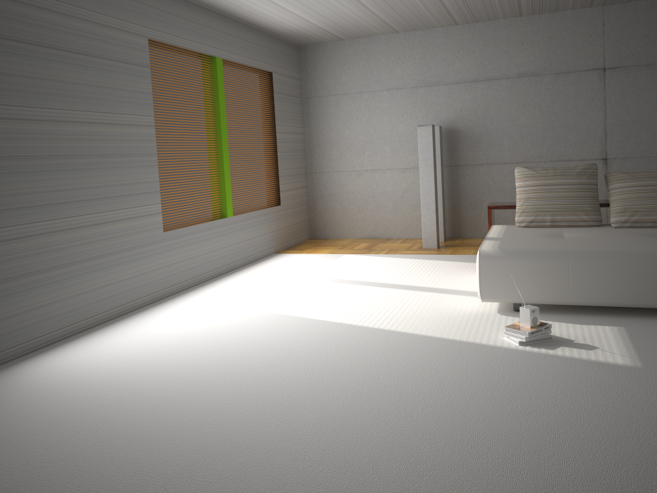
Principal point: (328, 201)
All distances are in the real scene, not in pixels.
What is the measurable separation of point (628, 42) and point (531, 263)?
15.5 feet

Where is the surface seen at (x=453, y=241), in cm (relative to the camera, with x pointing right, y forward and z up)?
(183, 828, -59)

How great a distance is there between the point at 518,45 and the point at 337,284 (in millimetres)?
4530

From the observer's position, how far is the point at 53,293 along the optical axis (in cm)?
443

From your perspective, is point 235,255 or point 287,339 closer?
point 287,339

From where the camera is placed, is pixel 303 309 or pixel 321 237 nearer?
pixel 303 309

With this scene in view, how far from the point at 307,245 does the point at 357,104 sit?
235cm

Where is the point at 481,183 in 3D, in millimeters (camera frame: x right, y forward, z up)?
(2262, 8384, 263)

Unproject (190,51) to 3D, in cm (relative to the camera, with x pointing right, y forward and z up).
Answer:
(-162, 668, 176)

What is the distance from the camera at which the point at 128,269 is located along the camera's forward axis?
5246 millimetres

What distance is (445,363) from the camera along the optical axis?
3.56m

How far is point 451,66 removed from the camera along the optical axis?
8.38 m

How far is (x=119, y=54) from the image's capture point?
5.20 m

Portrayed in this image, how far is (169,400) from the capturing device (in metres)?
3.24

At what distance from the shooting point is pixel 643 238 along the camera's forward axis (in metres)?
4.66

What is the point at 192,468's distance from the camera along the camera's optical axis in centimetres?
249

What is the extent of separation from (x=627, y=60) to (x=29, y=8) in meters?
7.08

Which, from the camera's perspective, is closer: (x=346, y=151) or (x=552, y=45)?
(x=552, y=45)

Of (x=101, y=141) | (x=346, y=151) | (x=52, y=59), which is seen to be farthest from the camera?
(x=346, y=151)

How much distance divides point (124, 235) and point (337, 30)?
4.55 metres

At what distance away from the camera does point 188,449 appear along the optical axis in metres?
2.67

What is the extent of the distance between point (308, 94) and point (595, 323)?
20.1 feet

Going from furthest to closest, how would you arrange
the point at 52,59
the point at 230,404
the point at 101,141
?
the point at 101,141 > the point at 52,59 > the point at 230,404
